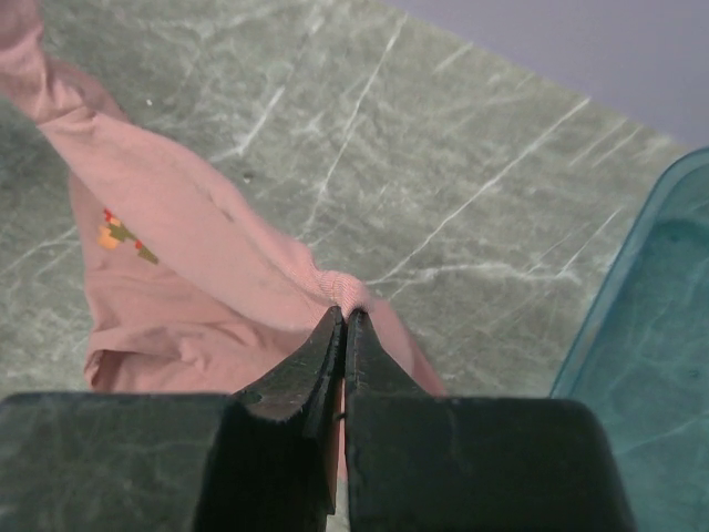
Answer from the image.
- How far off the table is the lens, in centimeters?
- 44.1 centimetres
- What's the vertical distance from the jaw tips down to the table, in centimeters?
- 29.4 centimetres
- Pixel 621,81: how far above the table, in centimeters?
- 1.5 centimetres
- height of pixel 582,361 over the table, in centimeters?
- 0.0 centimetres
